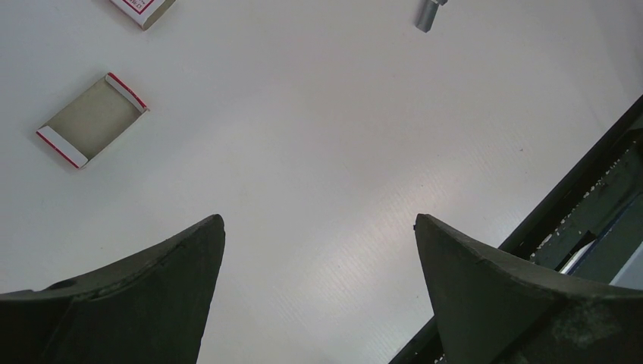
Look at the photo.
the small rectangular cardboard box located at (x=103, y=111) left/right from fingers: left by 0.169 m
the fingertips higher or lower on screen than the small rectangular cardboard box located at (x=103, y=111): lower
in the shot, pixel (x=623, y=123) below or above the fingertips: above
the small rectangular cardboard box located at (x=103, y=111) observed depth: 0.252 m
